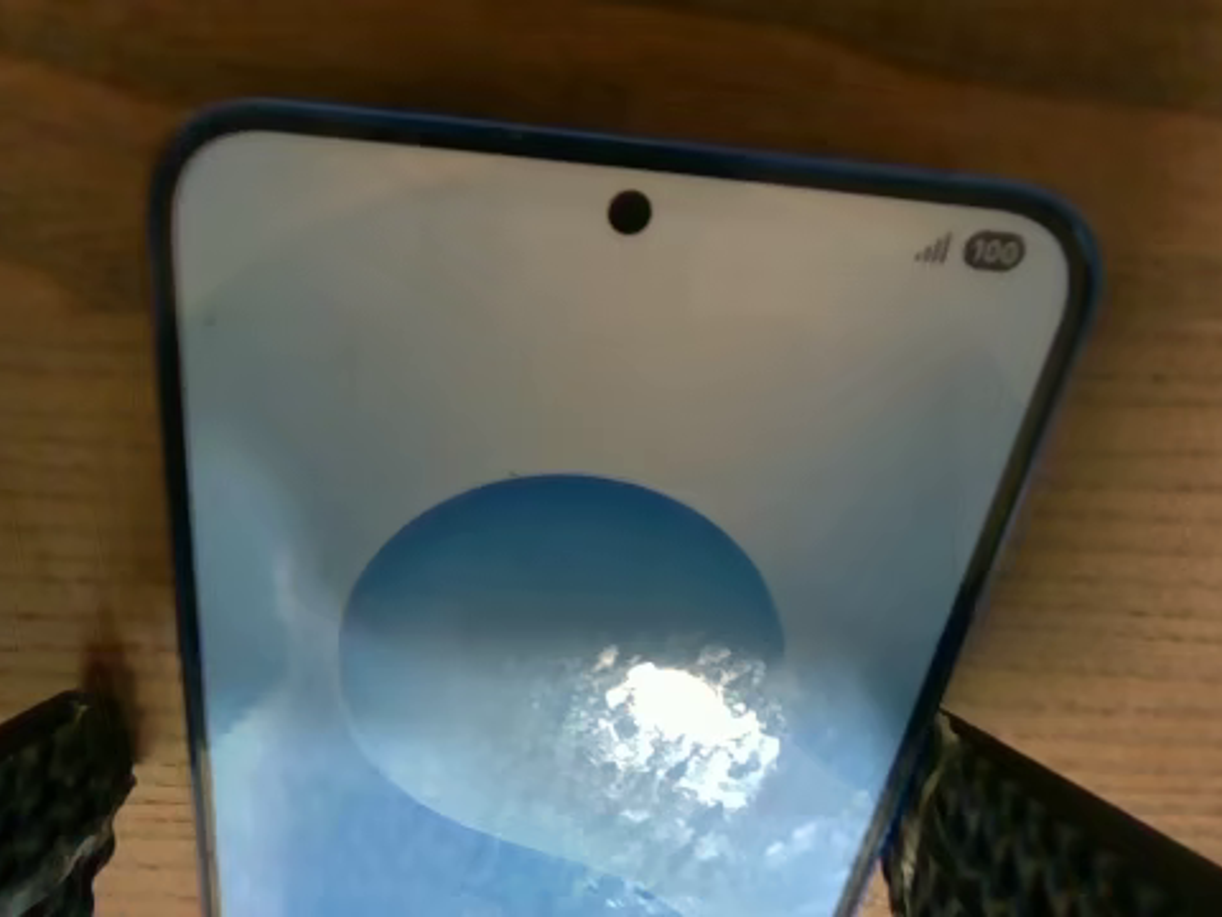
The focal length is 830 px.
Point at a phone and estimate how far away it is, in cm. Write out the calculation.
Position in the image: (612, 390)
Edges: (171, 509), (1011, 509)
Size in pixels = 1011 − 171 = 840 px
Actual size ≈ 8.1 cm
Depth = focal length × actual size ÷ size in pixels = 830 × 8.1 ÷ 840 = 8.0 cm
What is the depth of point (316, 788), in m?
0.091
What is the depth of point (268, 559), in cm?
8.0
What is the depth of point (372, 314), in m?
0.070
